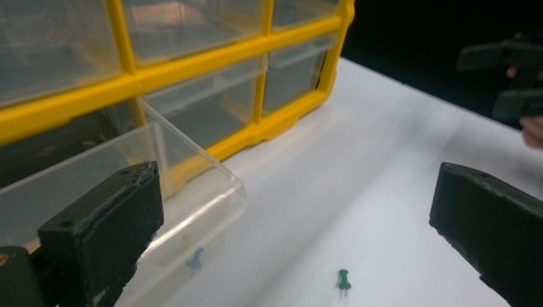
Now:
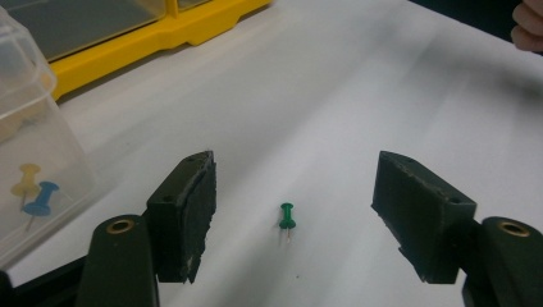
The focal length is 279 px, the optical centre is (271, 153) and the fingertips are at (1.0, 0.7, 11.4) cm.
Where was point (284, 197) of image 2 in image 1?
[341, 264]
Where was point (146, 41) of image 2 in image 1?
[238, 142]
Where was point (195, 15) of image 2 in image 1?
[270, 121]
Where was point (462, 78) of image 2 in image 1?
[485, 165]
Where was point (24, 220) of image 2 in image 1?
[189, 272]
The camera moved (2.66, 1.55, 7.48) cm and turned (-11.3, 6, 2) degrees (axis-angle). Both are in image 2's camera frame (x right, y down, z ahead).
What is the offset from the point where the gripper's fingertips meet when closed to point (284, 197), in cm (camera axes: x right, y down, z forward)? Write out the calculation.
Same point in image 1: (341, 264)
Lens distortion: small
With the camera's turn undone = (341, 264) rotated by (11.3, -6, -2) degrees = (310, 201)
Disparity in x = 310 - 284 = 26 px
Pixels from centre = 310 - 271 = 39 px
Depth = (focal length * move right - pixels from centre * move ahead) / disparity = (279 * 2.66 - 39 * 7.48) / 26 = (742.14 - 291.72) / 26 = 450.42 / 26 = 17.3 cm
Right of the camera = (x - centre x) * depth / focal length = (284 - 271) * 17.3 / 279 = 0.8 cm
Down from the camera = (y - centre y) * depth / focal length = (197 - 153) * 17.3 / 279 = 2.7 cm
From the fingertips = (right, down, depth) - fingertips = (0.8, 2.7, 17.3) - (1.0, 0.7, 11.4) = (-0.2, 2.0, 5.9) cm
Between the fingers? no
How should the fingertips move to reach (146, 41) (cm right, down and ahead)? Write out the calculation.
Same point in image 1: (238, 142)
Lens distortion: small
With the camera's turn undone = (238, 142) rotated by (11.3, -6, -2) degrees = (205, 87)
Disparity in x = 205 - 146 = 59 px
Pixels from centre = 205 - 271 = -66 px
Depth = (focal length * move right - pixels from centre * move ahead) / disparity = (279 * 2.66 - (-66) * 7.48) / 59 = (742.14 - (-493.68)) / 59 = 1235.82 / 59 = 20.9 cm
Right of the camera = (x - centre x) * depth / focal length = (146 - 271) * 20.9 / 279 = -9.4 cm
Down from the camera = (y - centre y) * depth / focal length = (41 - 153) * 20.9 / 279 = -8.4 cm
From the fingertips = (right, down, depth) - fingertips = (-9.4, -8.4, 20.9) - (1.0, 0.7, 11.4) = (-10.4, -9.1, 9.5) cm
Between the fingers? no
